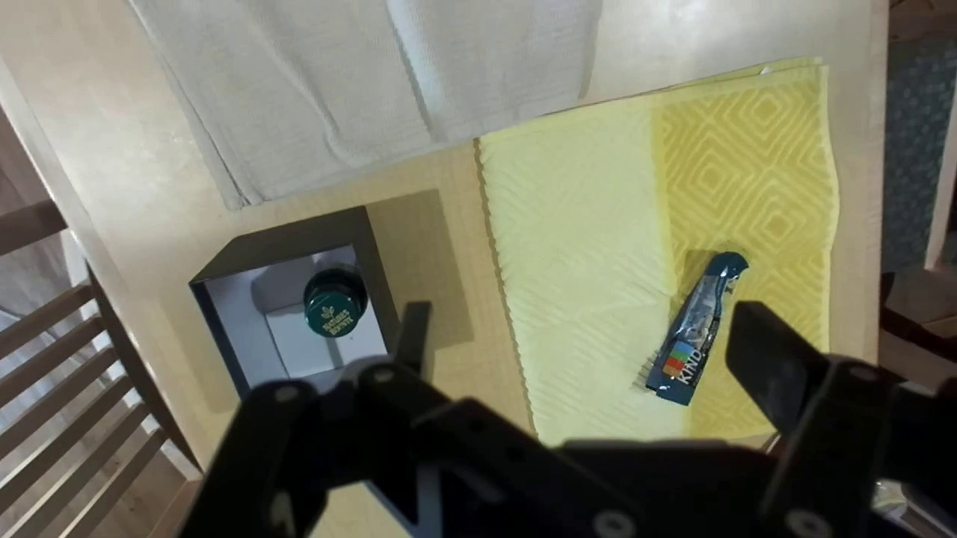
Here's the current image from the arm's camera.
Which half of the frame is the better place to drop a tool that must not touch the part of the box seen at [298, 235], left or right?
right

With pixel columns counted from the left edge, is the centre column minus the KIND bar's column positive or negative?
negative

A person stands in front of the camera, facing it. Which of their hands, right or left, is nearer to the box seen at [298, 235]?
right

